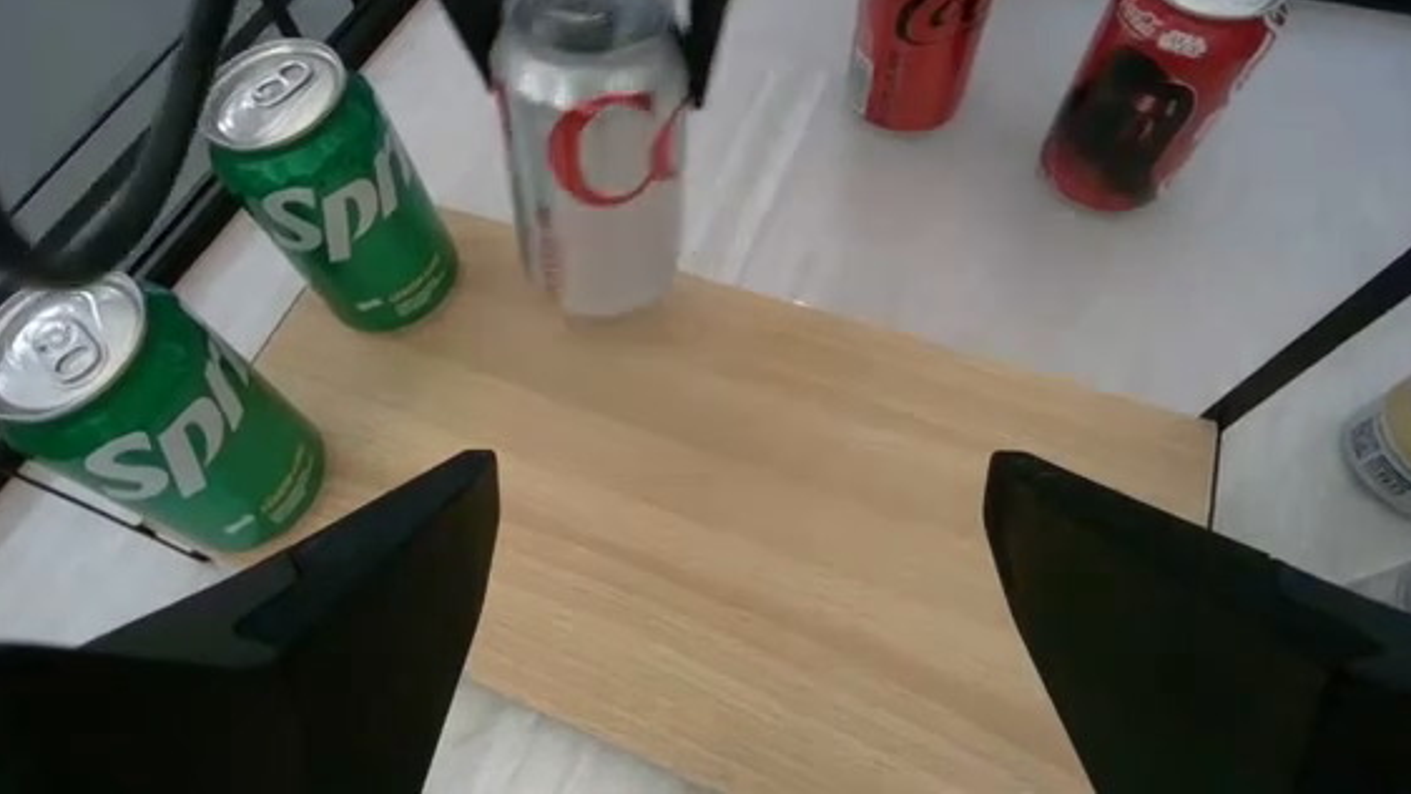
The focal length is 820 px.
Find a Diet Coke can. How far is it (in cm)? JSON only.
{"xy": [591, 76], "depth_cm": 24.8}
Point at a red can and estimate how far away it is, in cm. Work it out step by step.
Position in the image: (1193, 16)
Opposite edges: (1101, 23), (1221, 109)
Apparent span = √((1221 − 1101)² + (109 − 23)²) = 148 px
Actual span ≈ 6.6 cm
Distance = focal length × actual span ÷ apparent span = 820 × 6.6 ÷ 148 = 36.6 cm
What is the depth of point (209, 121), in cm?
29.2
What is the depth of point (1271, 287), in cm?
40.6
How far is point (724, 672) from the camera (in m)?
0.294
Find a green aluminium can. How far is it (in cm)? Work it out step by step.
Position in the image: (121, 395)
Opposite edges: (106, 494), (195, 323)
Apparent span = √((195 − 106)² + (494 − 323)²) = 193 px
Actual span ≈ 6.2 cm
Distance = focal length × actual span ÷ apparent span = 820 × 6.2 ÷ 193 = 26.3 cm
